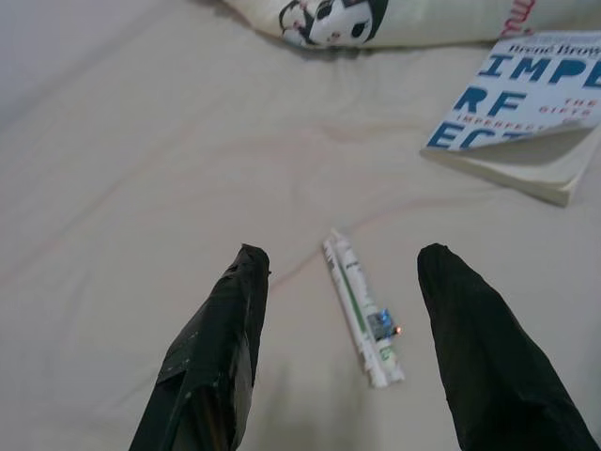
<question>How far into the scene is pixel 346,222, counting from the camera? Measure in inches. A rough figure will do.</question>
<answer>Approximately 15 in.</answer>
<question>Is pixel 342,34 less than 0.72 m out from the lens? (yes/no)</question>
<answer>yes</answer>
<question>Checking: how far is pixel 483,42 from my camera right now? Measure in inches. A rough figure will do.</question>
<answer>Roughly 18 in.</answer>
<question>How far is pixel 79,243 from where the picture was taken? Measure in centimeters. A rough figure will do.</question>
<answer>Its depth is about 44 cm.</answer>
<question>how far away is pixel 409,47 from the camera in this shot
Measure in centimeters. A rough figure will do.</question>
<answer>Roughly 49 cm from the viewpoint.</answer>
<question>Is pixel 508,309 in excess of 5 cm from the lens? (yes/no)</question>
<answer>yes</answer>
